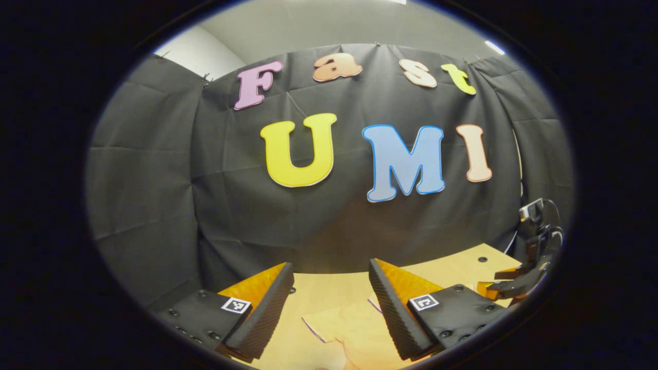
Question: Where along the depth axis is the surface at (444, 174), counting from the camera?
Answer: The camera is 610mm from the surface at (444, 174).

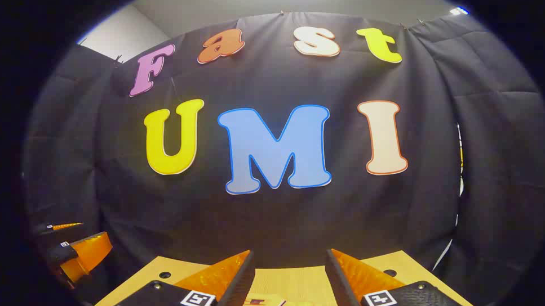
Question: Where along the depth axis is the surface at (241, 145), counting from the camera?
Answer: The camera is 611mm from the surface at (241, 145).

